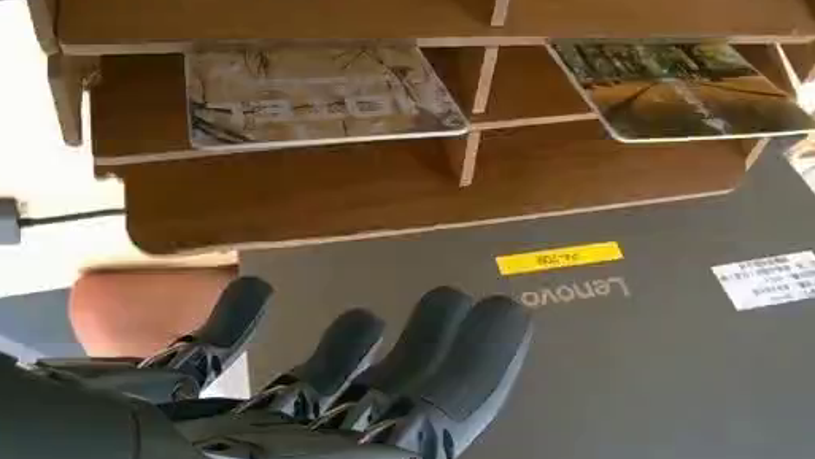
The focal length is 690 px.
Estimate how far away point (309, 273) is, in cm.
39.1
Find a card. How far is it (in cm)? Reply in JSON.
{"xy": [275, 96], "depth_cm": 13.9}
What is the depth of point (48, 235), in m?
0.506
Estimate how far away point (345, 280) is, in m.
0.389
